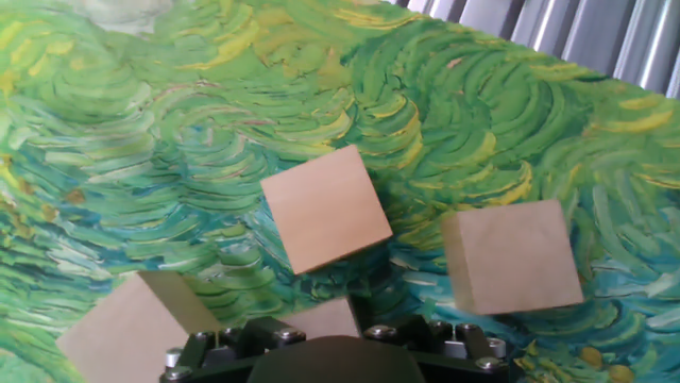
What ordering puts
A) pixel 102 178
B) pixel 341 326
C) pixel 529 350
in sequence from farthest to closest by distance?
pixel 102 178 > pixel 529 350 > pixel 341 326

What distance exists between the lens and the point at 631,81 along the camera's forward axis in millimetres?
344

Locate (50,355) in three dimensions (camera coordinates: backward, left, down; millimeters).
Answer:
(-315, 191, 110)

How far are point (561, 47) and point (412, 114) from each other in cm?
12.0

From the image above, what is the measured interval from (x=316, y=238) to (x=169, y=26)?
0.205 metres

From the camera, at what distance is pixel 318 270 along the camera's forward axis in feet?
1.056

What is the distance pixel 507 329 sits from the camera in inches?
12.35

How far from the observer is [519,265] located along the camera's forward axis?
0.861 feet

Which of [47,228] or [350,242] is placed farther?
[47,228]

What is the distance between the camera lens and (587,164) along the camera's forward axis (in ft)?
1.088

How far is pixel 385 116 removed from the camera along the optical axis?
341 millimetres

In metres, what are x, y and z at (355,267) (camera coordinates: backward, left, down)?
(-0.321, -0.009, 0.054)

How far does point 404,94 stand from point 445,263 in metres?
0.122

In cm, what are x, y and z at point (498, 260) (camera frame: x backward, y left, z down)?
(-26.3, -8.5, 4.0)

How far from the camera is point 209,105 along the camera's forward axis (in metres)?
0.344

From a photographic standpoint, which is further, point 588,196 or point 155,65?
point 155,65

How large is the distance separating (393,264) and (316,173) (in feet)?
0.293

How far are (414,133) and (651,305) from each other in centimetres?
19.2

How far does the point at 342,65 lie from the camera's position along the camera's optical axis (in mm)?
348

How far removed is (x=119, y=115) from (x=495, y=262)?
27.1cm

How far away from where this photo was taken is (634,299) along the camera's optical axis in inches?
12.43

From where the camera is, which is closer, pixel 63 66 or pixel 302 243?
pixel 302 243

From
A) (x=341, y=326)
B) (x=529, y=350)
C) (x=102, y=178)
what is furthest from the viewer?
(x=102, y=178)
